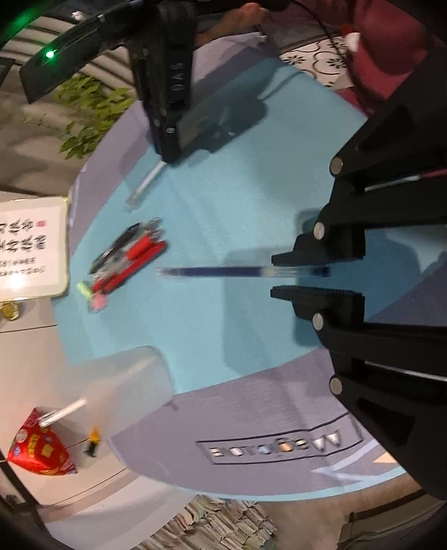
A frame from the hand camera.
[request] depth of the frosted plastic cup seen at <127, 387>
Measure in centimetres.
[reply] roughly 14.1 centimetres
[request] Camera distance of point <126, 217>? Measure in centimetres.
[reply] roughly 21.8 centimetres
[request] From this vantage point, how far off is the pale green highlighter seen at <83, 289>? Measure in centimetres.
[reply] roughly 24.4 centimetres
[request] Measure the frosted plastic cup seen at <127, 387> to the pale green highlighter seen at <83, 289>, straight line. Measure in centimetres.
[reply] roughly 16.9 centimetres
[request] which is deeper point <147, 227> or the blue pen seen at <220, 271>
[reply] point <147, 227>
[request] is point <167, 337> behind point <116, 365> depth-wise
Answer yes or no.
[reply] yes
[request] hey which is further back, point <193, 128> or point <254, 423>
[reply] point <193, 128>
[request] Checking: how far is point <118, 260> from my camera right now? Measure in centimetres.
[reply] roughly 21.0 centimetres
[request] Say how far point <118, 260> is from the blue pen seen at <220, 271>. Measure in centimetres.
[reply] roughly 12.4 centimetres
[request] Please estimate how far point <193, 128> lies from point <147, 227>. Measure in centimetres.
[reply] roughly 11.1 centimetres
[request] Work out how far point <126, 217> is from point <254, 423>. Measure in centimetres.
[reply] roughly 24.8 centimetres
